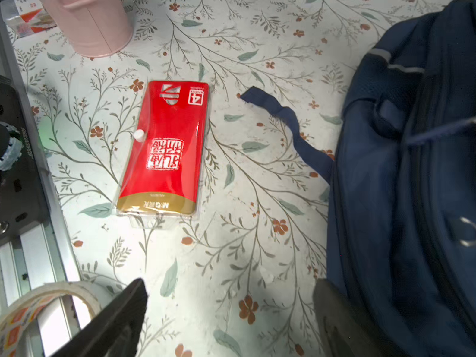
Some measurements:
Operator: Figure out if the end effector must move up or down in its own image frame to point at the red gold-ended pack near (163,148).
Robot: up
Operator: What planar move lines the claw up with the tape roll near (32,311), no forward motion? In meters, please.
Robot: 0.167 m to the left, then 0.079 m down
Operator: How far are the gripper fingertips from the pink cup near (91,23)? In meters, please.
Robot: approx. 0.335 m
Operator: what's the forward distance to the tape roll near (32,311) from the fingertips along the approach axis
In meters, please.
Robot: approx. 0.038 m
Operator: Find how much the loose backpack strap near (295,126) is above or below the end effector axis, per the wrist camera. In meters, please.
Robot: 0.028 m up
